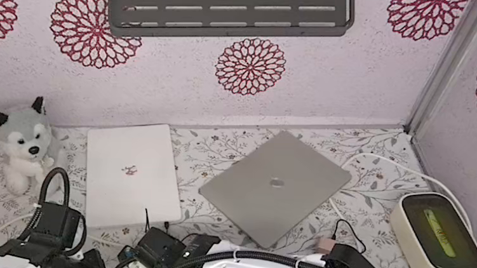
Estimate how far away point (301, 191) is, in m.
1.10
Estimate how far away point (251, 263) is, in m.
0.61
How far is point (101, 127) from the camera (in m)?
1.25
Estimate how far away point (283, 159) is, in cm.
118.6
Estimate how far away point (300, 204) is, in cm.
107.4
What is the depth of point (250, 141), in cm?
121.3
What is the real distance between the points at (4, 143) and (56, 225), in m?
0.34
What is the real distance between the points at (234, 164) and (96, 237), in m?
0.38
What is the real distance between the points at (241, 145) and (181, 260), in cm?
57.6
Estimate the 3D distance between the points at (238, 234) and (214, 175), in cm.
17.3
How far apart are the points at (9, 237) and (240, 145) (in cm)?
59.5
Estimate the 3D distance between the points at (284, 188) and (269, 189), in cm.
3.4
